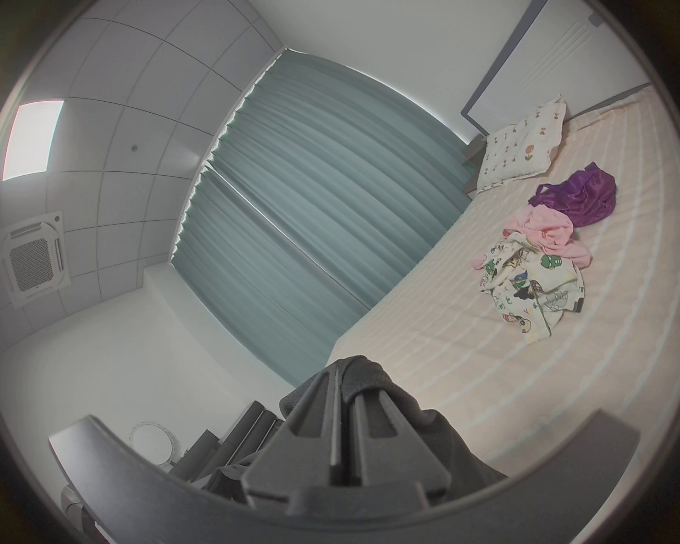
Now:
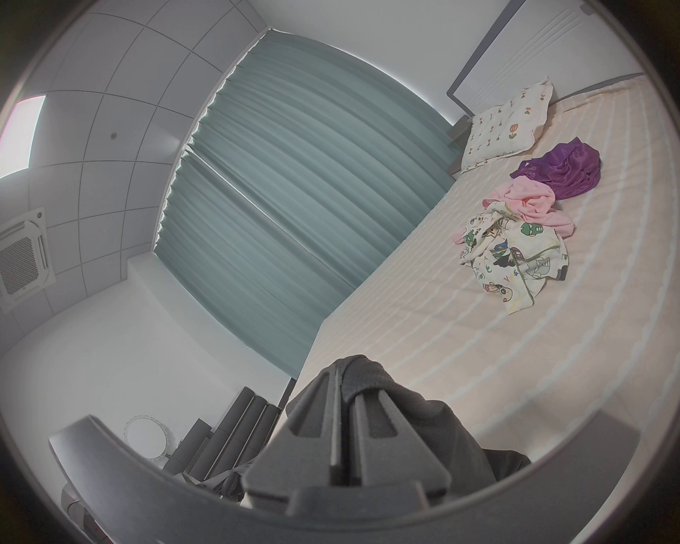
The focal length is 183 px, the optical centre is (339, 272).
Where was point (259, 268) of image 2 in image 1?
[275, 284]
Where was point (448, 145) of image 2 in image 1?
[463, 164]
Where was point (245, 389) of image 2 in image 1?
[255, 403]
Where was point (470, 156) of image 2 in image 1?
[486, 176]
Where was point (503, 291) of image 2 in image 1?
[522, 322]
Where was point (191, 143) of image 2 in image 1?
[211, 160]
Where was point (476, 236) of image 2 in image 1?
[497, 266]
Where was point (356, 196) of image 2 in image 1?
[372, 215]
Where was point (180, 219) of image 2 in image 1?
[198, 232]
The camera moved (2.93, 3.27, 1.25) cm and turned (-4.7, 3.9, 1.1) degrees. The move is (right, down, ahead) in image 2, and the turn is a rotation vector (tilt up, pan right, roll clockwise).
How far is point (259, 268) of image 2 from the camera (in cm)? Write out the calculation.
In image 1: (275, 284)
Lens distortion: small
Without the rotation = (275, 284) rotated by (4.7, -3.9, -1.1) degrees = (261, 270)
Parallax in x = 261 - 259 = 2 px, too small to triangulate
Depth ≈ 185.7 cm
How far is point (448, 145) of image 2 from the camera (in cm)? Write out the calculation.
In image 1: (463, 164)
Lens distortion: too large to triangulate
Depth ≈ 125.0 cm
